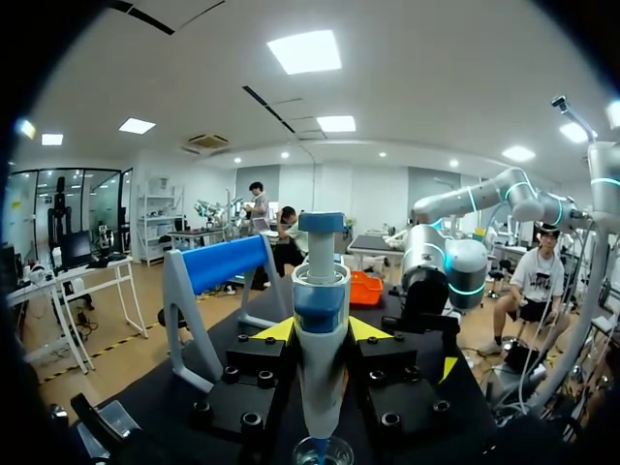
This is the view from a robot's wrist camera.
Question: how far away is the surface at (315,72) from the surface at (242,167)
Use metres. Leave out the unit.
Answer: 5.02

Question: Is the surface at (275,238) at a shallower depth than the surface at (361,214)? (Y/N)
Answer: Y

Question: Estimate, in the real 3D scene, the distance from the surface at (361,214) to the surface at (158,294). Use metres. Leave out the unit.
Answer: 4.90

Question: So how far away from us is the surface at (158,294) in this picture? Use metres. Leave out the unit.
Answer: 2.10

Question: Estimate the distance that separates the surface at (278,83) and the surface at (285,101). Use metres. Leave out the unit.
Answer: 0.46

